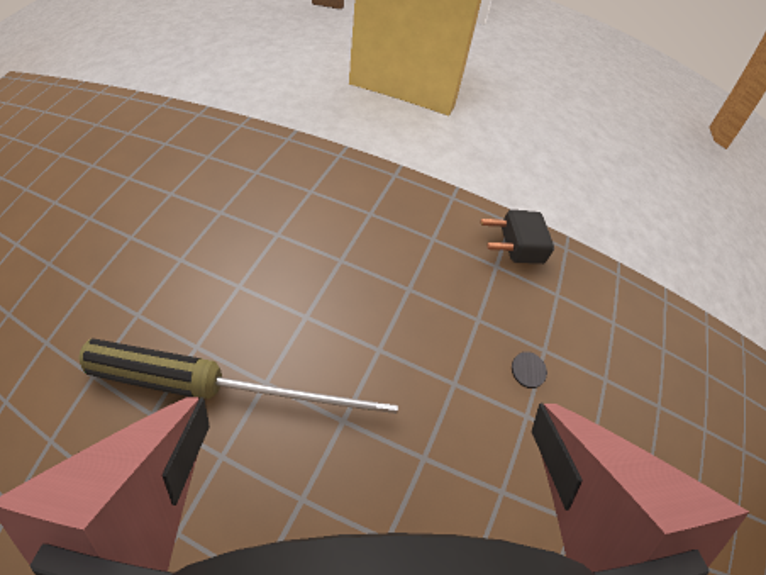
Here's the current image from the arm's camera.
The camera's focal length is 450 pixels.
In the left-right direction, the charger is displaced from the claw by 9.2cm to the right.
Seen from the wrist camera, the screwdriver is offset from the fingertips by 8.0cm to the left.
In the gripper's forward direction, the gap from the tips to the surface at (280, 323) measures 11.8cm.
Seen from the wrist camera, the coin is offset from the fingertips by 8.7cm to the right.
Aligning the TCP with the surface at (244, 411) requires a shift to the left.
